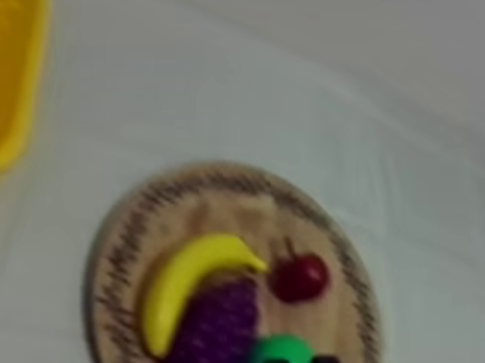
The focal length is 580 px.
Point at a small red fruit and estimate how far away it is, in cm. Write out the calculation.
Position in the image: (300, 277)
Endpoints: (287, 302), (311, 254)
Size in the image = √((311 − 287)² + (302 − 254)²) = 54 px
True size ≈ 5.4 cm
Distance = focal length × true size / size in the image = 580 × 5.4 / 54 = 58.0 cm
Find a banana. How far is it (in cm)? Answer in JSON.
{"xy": [216, 251], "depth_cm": 52.4}
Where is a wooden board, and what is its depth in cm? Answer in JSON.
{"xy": [213, 196], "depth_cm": 57.7}
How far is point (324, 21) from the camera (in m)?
0.712
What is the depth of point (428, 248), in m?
0.786
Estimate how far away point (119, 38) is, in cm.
58.8
